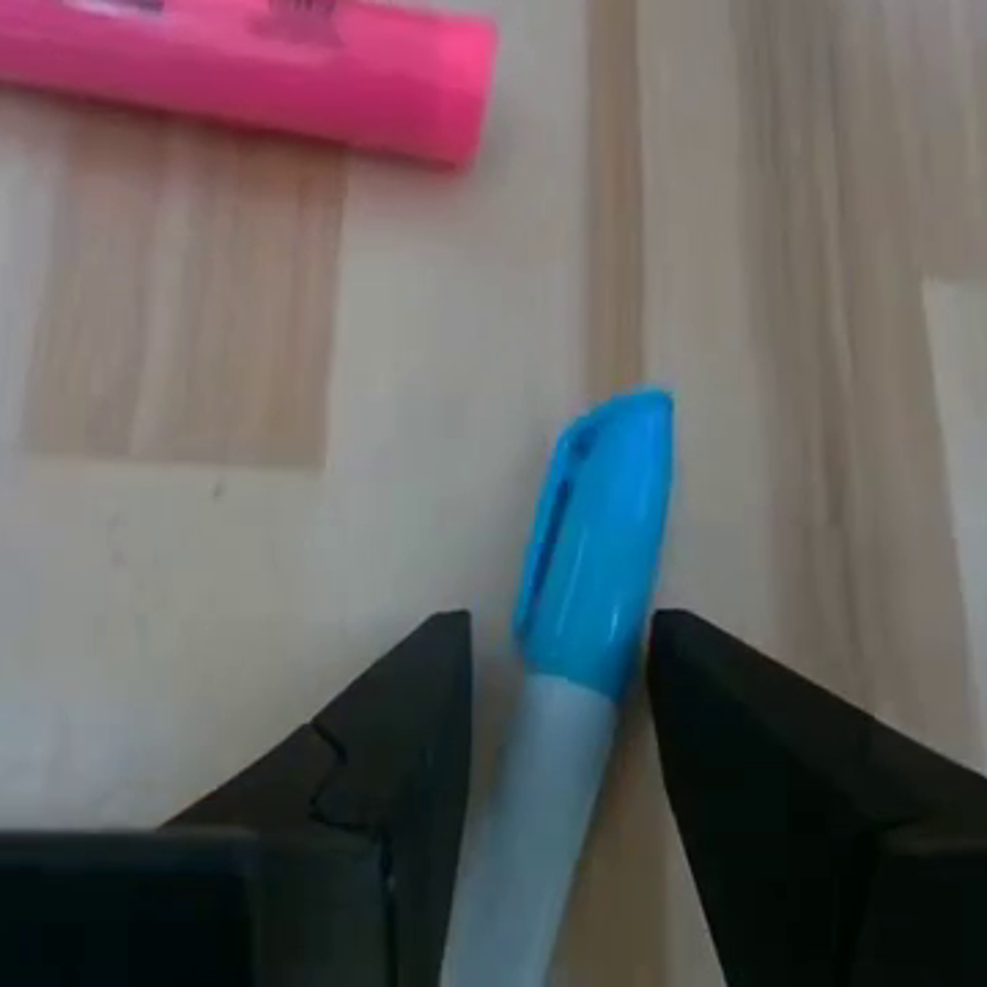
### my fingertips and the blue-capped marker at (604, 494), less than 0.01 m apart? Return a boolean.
False

